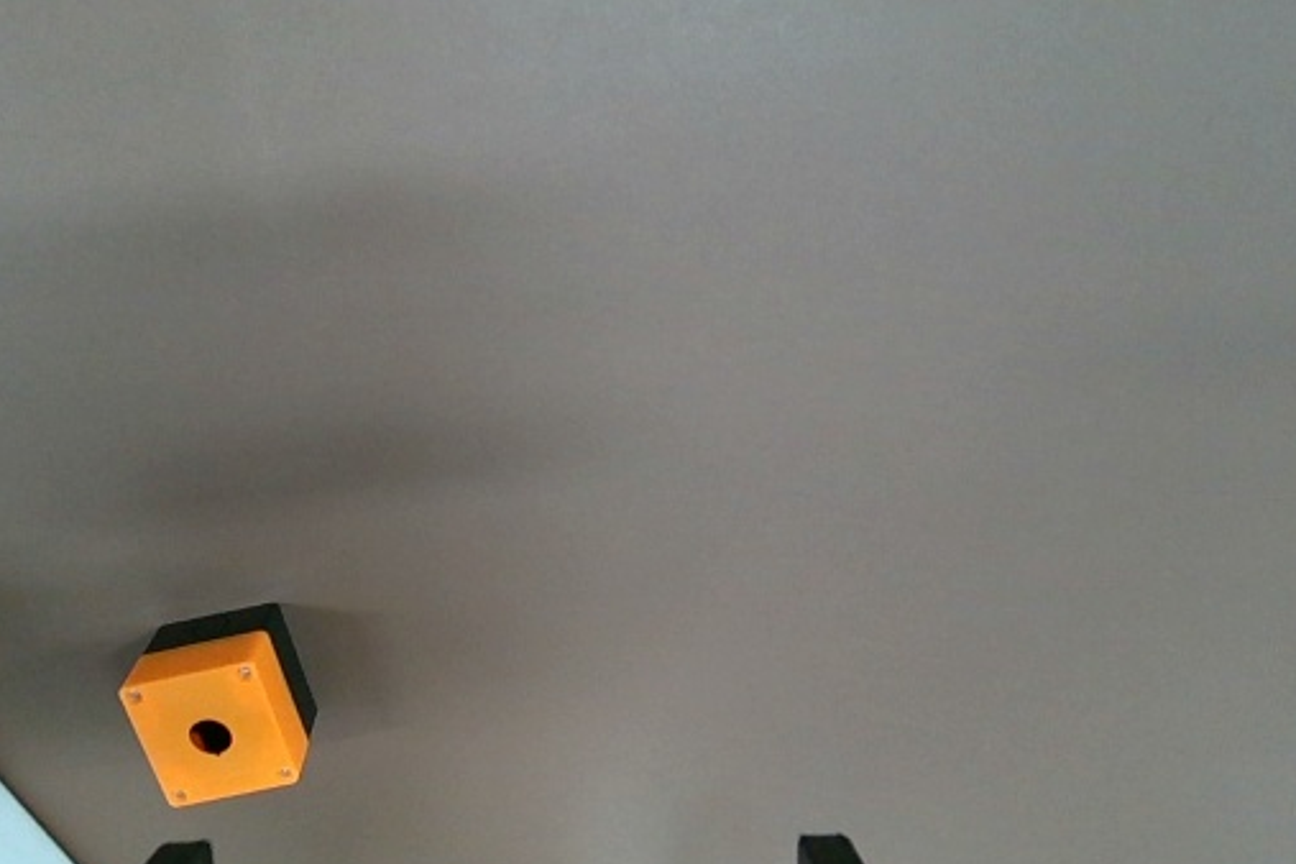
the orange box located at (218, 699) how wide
I'd estimate 9.1 cm.

